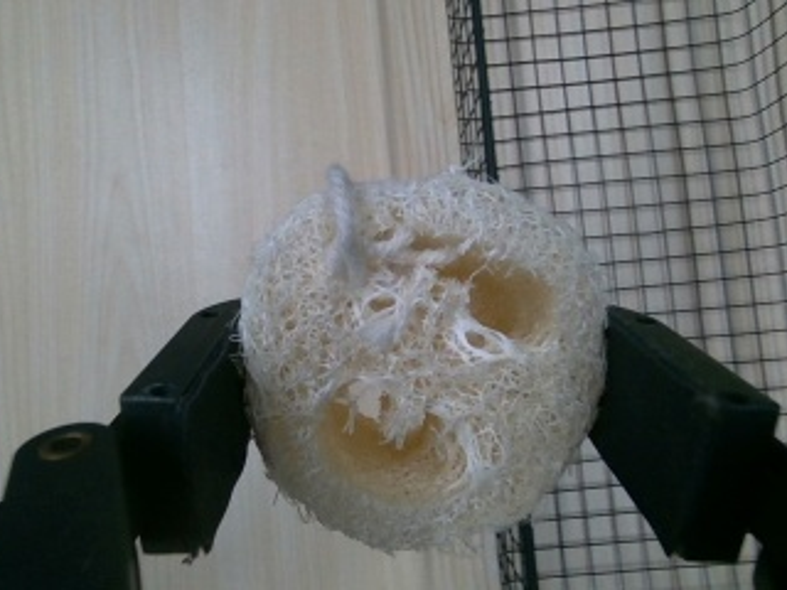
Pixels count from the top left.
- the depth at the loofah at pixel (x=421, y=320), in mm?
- Approx. 71 millimeters.
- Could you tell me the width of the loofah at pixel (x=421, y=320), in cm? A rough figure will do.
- Approx. 5 centimeters.
